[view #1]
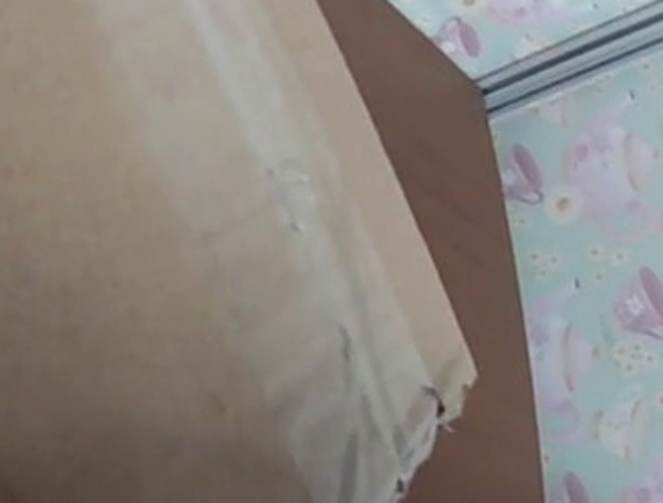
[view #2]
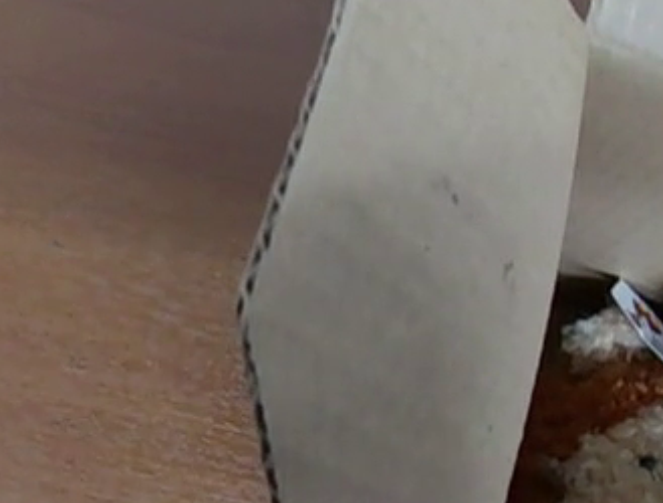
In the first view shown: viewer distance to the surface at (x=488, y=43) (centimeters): 80.5
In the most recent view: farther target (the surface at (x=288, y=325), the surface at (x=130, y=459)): surface at (x=130, y=459)
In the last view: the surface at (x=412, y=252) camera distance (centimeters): 12.8
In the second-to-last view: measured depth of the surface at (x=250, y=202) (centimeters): 12.5
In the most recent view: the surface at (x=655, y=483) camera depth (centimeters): 23.0
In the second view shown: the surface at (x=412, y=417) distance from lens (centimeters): 12.6
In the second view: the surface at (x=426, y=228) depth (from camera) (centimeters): 13.1
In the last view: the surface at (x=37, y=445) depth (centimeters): 28.0
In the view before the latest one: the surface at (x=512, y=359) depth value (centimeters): 65.1
